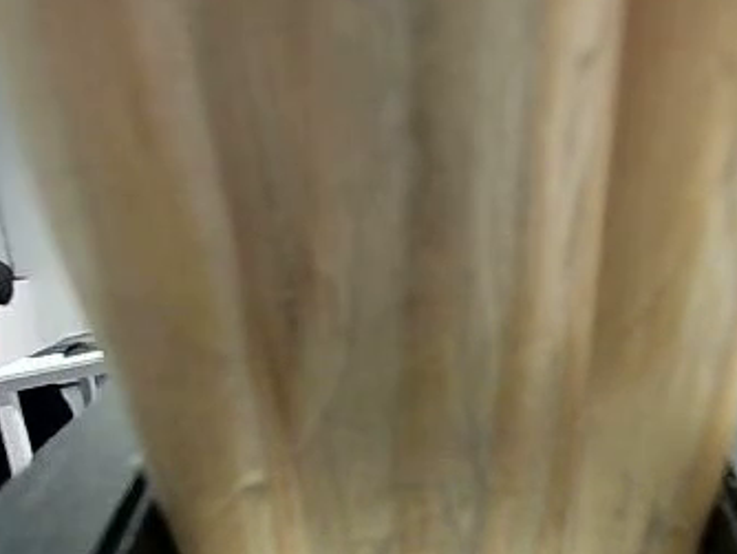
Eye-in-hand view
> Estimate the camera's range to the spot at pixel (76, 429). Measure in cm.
7.3 centimetres
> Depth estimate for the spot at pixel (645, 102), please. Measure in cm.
4.3 centimetres
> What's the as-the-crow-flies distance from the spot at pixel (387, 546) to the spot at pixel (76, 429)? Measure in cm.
3.5 centimetres
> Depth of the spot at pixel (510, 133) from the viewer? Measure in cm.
4.4 centimetres
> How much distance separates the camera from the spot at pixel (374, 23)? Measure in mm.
42 millimetres
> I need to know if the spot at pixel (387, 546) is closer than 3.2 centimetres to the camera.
No
